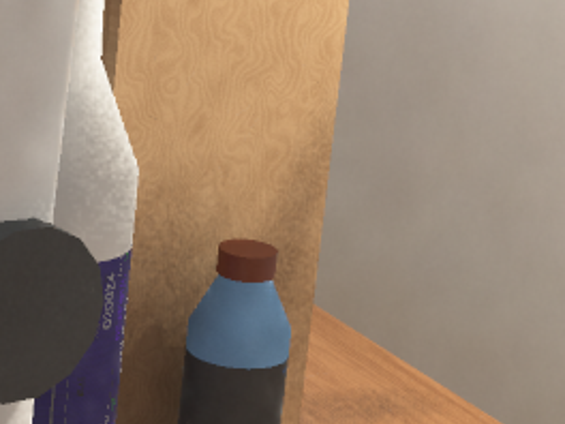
**how far away is point (270, 290) from the camera in this shot
Measure in cm. Return JSON.**
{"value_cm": 97.4}

**Tell me: point (180, 288) or point (20, 300), which is nearer the camera? Return JSON.**
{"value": "point (20, 300)"}

**Determine the distance from point (230, 281) to point (221, 176). Measure in cm. Return JSON.**
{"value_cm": 6.1}

**Depth reading at point (317, 69)? Measure in cm. Return JSON.**
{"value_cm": 103.0}

**does point (230, 281) exceed 200 cm in distance from the camera
Return JSON.**
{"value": false}

**what is distance between point (180, 288) and point (317, 69)
Measure in cm. Return JSON.**
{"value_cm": 13.8}

**In the actual world, point (140, 142) is how far from point (20, 300)? Measure in cm. Return JSON.**
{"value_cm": 22.0}

